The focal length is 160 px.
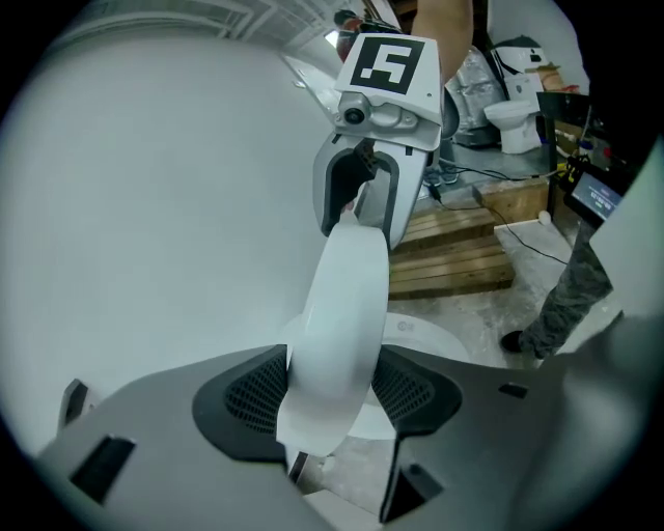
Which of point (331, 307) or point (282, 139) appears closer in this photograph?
point (331, 307)

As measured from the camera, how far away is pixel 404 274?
3.393 ft

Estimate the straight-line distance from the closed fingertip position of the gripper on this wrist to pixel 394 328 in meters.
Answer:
0.43

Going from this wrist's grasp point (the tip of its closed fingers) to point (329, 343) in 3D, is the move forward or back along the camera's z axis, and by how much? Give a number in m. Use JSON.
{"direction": "back", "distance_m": 0.027}

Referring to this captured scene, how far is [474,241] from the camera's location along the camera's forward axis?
32.30 inches

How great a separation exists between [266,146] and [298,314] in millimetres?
970

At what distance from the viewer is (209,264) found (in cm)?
47.6

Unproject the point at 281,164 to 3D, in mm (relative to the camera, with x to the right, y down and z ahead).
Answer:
(-300, -622, 828)

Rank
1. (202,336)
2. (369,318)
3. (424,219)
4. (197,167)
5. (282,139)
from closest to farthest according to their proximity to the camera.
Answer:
(369,318) → (202,336) → (197,167) → (282,139) → (424,219)

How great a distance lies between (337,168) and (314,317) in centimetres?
14.8

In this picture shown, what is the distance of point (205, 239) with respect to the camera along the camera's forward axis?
0.49 metres

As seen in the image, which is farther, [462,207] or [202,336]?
[462,207]

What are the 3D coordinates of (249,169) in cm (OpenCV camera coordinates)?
(-40.8, -48.8, 65.9)

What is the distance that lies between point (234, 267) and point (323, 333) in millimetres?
598

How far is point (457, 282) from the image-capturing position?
0.76m

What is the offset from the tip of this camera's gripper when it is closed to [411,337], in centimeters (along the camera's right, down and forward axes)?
(23.3, 16.0, 31.1)

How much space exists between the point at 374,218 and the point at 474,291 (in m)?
1.00

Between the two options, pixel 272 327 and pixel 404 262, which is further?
pixel 404 262

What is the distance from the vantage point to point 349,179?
6.75 inches

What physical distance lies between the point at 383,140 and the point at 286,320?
739 millimetres

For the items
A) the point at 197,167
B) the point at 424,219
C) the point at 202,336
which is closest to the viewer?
the point at 202,336

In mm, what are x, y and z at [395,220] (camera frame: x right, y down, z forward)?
(55, -40, 126)

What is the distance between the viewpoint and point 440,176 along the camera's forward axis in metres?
1.04

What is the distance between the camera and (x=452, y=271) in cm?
81.8

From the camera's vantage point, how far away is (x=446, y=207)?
1.01 m

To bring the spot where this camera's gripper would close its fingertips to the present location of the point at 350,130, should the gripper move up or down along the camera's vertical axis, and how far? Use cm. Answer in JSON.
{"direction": "up", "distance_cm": 18.4}

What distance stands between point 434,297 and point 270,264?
3.168 feet
